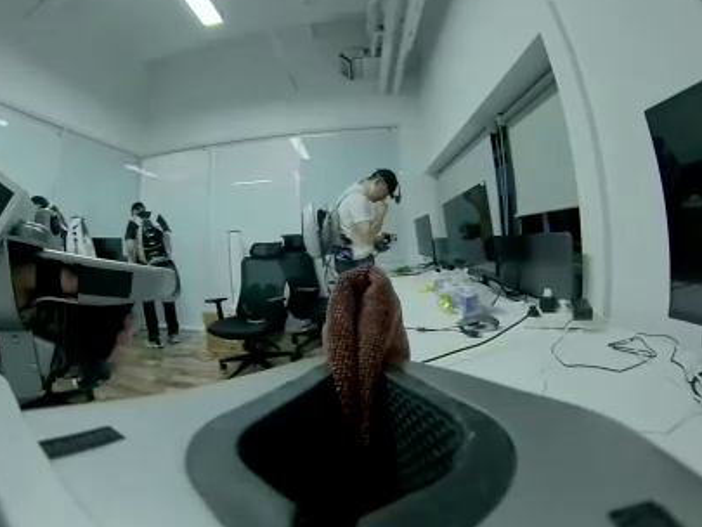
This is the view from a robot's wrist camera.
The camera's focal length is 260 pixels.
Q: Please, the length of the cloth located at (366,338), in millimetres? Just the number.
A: 55
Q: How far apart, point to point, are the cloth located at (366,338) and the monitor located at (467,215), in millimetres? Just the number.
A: 1149
